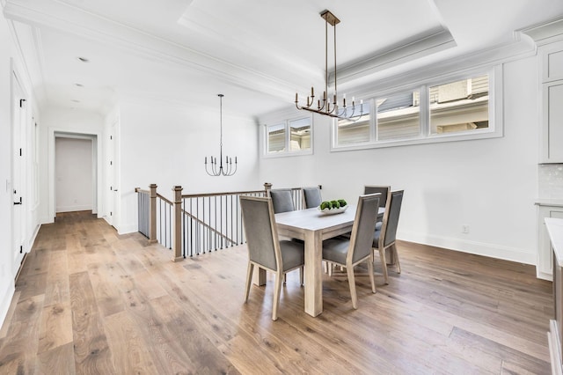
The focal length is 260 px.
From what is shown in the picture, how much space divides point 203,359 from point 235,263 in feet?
5.71

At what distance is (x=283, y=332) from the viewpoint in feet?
6.28

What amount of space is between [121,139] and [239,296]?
3.99 metres

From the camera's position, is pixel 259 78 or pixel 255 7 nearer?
pixel 255 7

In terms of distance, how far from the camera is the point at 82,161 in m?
7.71

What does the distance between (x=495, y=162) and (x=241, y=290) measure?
3.60 meters

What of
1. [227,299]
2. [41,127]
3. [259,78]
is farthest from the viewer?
[41,127]

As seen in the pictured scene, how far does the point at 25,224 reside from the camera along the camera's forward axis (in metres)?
3.64

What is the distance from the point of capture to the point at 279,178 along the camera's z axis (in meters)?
6.60

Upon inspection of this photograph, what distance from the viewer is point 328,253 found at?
244 cm

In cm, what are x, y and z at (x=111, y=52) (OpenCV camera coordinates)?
(-211, -167, 321)

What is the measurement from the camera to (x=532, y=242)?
10.5 ft

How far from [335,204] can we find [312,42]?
7.39 feet

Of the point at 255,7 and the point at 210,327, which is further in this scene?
the point at 255,7

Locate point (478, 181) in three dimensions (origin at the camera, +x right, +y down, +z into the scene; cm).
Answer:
(270, -8, 355)

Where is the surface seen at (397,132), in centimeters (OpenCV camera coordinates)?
(195, -93, 438)

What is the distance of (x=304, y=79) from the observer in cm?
458

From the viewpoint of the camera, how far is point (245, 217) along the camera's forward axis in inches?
90.7

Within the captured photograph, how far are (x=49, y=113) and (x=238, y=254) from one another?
18.5ft

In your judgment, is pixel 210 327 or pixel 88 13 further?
pixel 88 13

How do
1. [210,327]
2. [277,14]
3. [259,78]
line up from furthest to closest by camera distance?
[259,78] → [277,14] → [210,327]

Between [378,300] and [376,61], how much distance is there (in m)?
3.42

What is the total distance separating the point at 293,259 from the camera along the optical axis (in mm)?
2270
